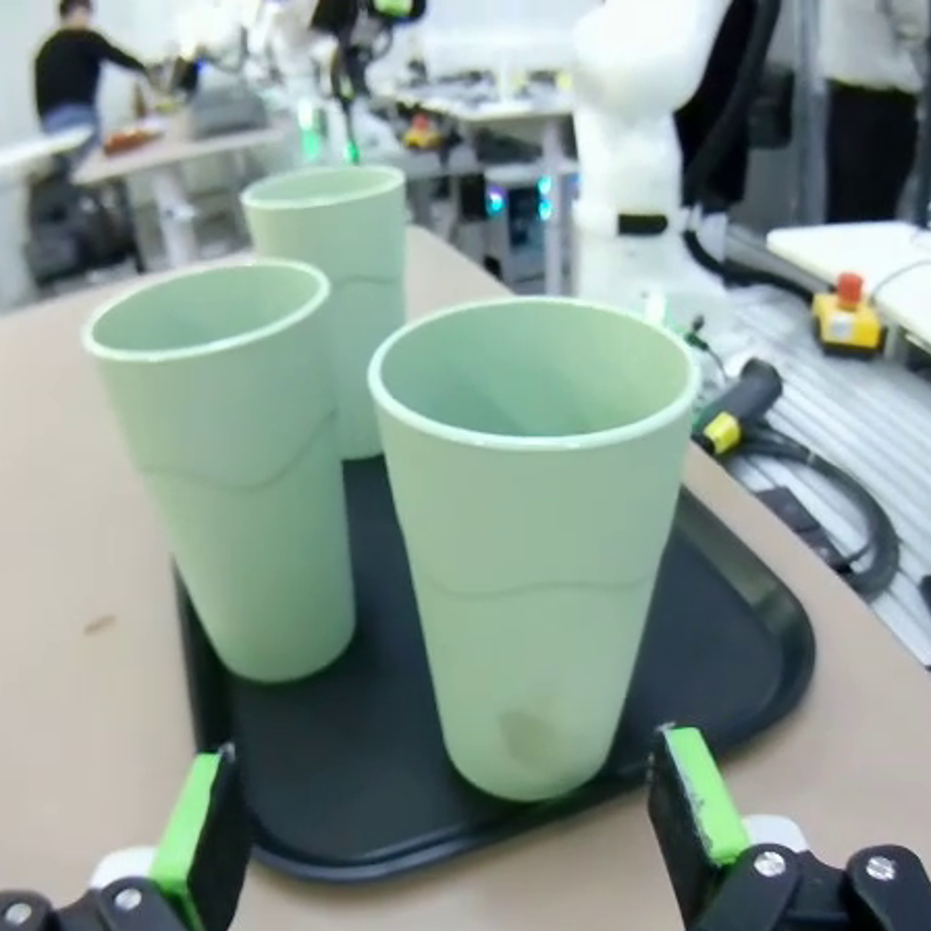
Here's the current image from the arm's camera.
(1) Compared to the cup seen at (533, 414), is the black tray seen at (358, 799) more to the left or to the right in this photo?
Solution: Left.
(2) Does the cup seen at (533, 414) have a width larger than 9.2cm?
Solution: No.
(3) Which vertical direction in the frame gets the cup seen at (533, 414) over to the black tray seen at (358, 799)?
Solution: Down.
